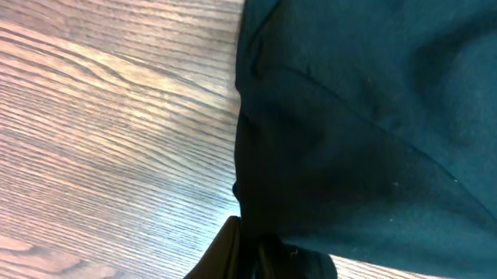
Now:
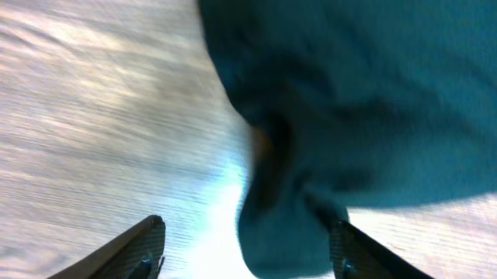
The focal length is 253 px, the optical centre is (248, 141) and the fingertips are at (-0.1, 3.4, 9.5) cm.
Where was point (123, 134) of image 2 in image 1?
[159, 159]
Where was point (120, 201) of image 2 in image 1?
[146, 218]
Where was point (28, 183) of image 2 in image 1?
[71, 192]
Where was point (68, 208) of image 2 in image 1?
[99, 219]
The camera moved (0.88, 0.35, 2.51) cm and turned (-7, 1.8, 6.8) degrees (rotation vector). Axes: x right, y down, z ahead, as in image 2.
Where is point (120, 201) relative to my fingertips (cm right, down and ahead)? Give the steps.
Match in image 1: (146, 218)
Lens distortion: small
With the camera's turn undone = (146, 218) rotated by (7, -1.8, -6.8) degrees = (148, 198)
Shift in x = 148 - 120 = 28 px
Pixels from centre = 148 - 248 = -100 px
Depth = (focal length * move right - pixels from centre * move ahead) / shift = (253 * 0.88 - (-100) * 2.51) / 28 = (222.64 - (-251)) / 28 = 473.64 / 28 = 16.9 cm
Right of the camera = (x - centre x) * depth / focal length = (120 - 248) * 16.9 / 253 = -8.6 cm
Down from the camera = (y - centre y) * depth / focal length = (201 - 141) * 16.9 / 253 = 4.0 cm
From the fingertips = (right, down, depth) - fingertips = (-8.6, 4.0, 16.9) - (-0.1, 3.4, 9.5) = (-8.5, 0.6, 7.4) cm
Would closing now pinch that exact spot? no
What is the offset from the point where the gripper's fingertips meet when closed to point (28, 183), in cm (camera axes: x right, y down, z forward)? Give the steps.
Match in image 1: (71, 192)
Lens distortion: small
With the camera's turn undone = (71, 192) rotated by (7, -1.8, -6.8) degrees = (69, 182)
Shift in x = 69 - 28 = 41 px
Pixels from centre = 69 - 248 = -179 px
Depth = (focal length * move right - pixels from centre * move ahead) / shift = (253 * 0.88 - (-179) * 2.51) / 41 = (222.64 - (-449.29)) / 41 = 671.93 / 41 = 16.4 cm
Right of the camera ~ -14.5 cm
Down from the camera ~ 2.8 cm
From the fingertips = (right, down, depth) - fingertips = (-14.5, 2.8, 16.4) - (-0.1, 3.4, 9.5) = (-14.4, -0.6, 6.9) cm
Would closing now pinch that exact spot? no
